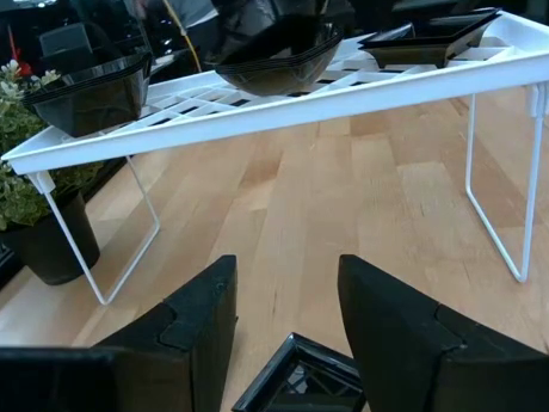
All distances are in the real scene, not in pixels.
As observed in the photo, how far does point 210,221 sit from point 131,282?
0.360ft

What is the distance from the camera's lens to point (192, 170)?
1.874ft

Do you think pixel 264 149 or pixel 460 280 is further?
pixel 264 149

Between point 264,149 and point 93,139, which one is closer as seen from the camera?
point 93,139

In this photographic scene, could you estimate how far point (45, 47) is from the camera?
292.2cm

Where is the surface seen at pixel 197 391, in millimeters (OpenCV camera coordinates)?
(-12, 30, 61)

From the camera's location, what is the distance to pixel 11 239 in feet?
1.070

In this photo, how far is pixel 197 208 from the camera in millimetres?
464

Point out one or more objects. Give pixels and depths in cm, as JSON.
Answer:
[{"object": "square plate", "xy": [302, 377], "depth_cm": 23.7}]

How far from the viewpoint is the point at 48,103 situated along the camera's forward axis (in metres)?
0.260

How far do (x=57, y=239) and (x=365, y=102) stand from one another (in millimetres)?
298

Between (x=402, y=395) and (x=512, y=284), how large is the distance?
24.5 centimetres

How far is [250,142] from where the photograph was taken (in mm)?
615

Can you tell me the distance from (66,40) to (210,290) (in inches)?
136.01

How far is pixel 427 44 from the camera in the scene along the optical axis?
235mm

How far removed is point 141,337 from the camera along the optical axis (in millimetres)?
61

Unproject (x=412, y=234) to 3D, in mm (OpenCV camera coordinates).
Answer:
(118, 25, 339)
